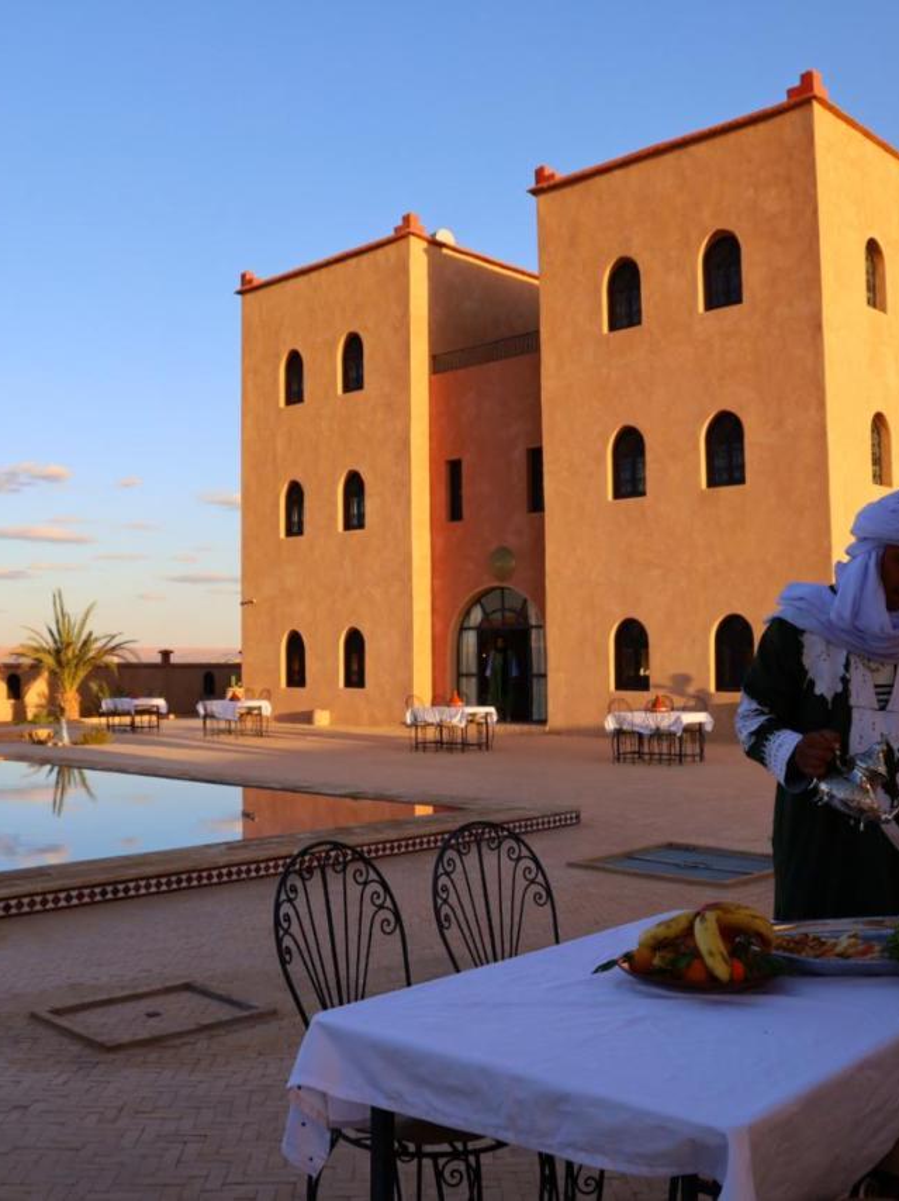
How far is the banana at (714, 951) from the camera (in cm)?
247.6
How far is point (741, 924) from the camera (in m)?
2.58
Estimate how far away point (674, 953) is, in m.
2.52
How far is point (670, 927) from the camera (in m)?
2.58
